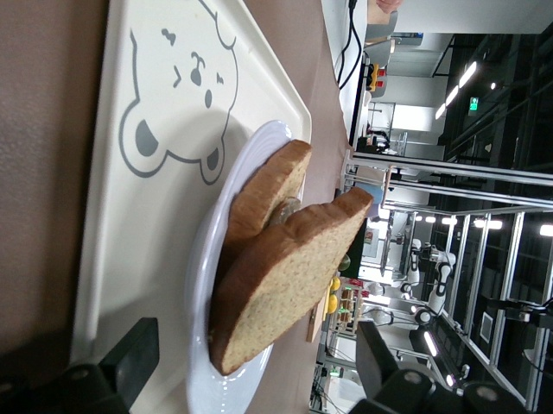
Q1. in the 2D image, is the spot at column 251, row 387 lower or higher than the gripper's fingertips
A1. lower

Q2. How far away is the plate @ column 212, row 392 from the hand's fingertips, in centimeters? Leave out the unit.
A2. 5.8

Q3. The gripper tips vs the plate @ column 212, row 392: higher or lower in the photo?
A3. higher

